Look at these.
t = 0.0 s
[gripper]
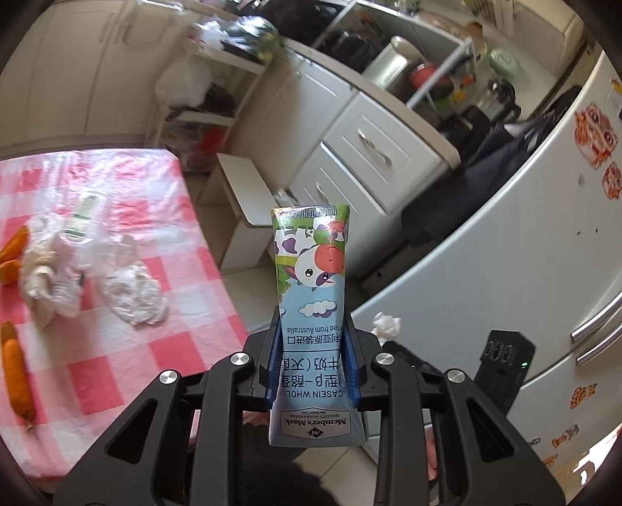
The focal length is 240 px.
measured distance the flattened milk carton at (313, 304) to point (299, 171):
0.771 metres
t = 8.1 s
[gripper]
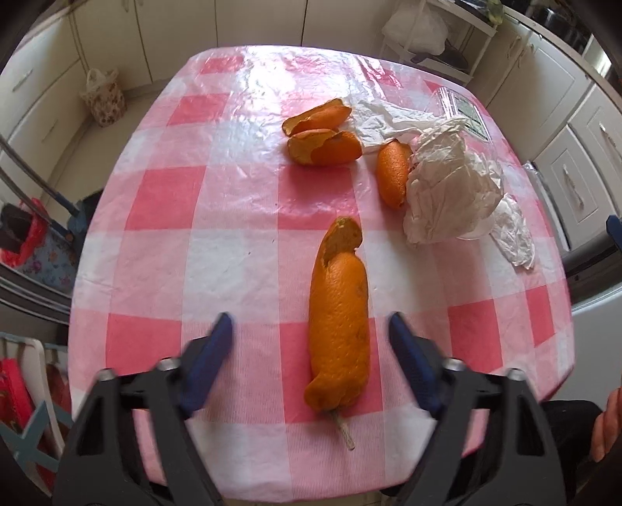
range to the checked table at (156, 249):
0.128 metres
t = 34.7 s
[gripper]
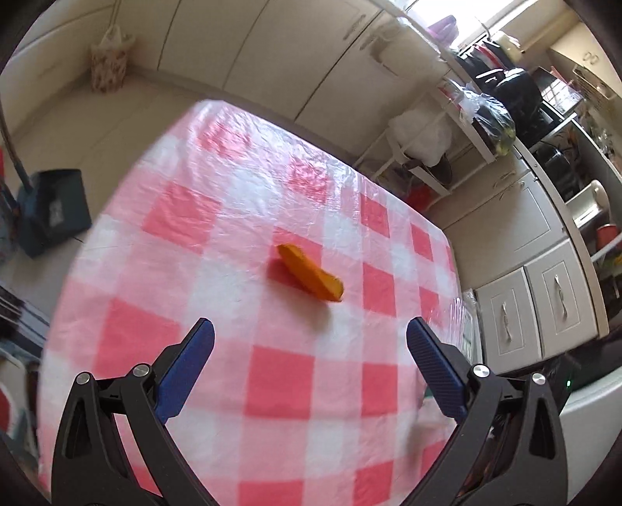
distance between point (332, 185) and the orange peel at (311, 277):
0.148 metres
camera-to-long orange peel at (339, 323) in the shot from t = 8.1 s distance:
0.103 metres
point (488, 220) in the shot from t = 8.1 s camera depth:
0.122 metres
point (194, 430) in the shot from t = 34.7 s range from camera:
0.111 metres
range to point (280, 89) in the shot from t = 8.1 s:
0.211 metres
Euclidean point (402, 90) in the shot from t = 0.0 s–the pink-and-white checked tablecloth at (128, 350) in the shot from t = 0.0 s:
1.103 metres
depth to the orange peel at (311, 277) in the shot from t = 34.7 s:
0.200 metres
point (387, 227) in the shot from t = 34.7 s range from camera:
0.326 metres
